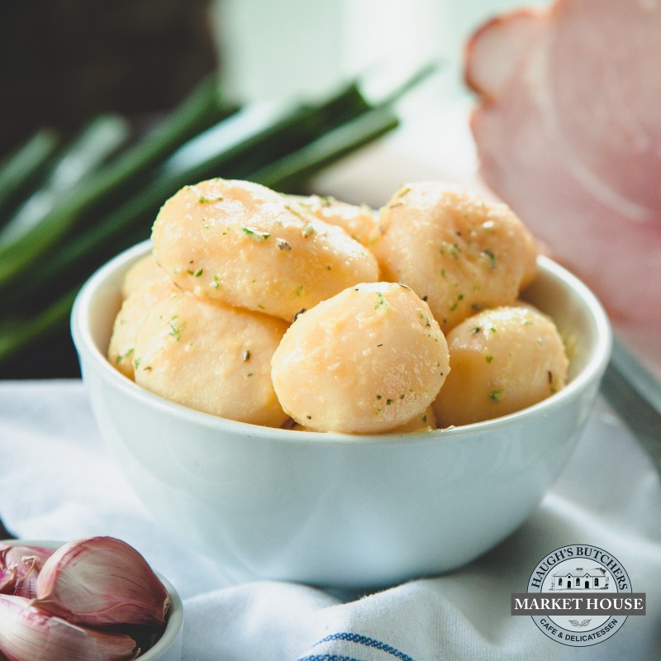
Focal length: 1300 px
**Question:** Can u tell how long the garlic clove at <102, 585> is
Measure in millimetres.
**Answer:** I'd put the garlic clove at <102, 585> at 30 millimetres.

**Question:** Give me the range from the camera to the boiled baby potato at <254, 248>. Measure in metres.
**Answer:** It's roughly 0.309 metres from the lens.

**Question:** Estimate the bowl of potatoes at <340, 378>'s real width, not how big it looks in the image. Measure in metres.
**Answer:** Probably around 0.126 metres.

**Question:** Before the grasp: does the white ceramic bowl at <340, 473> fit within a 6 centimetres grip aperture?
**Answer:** No

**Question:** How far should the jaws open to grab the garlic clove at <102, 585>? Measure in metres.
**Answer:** It's about 0.020 metres across.

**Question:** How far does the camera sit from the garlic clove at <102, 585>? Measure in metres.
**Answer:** 0.294 metres from the camera.

